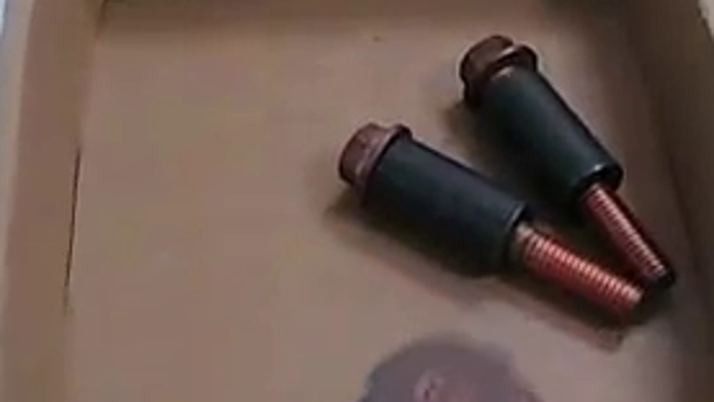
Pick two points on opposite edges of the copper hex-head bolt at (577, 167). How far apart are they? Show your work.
Actual span ≈ 7.2 cm
Opposite edges: (473, 46), (673, 279)
Apparent span = sqrt((673 - 473)^2 + (279 - 46)^2) = 307 px
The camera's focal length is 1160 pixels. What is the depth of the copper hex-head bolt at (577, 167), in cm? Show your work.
Distance = focal length * actual span / apparent span = 1160 * 7.2 / 307 = 27.2 cm
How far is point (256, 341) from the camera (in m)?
0.245
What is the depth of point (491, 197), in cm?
25.0
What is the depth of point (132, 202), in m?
0.261
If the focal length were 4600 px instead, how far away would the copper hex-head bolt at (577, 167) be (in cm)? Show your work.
Distance = focal length * actual span / apparent span = 4600 * 7.2 / 307 = 107.9 cm
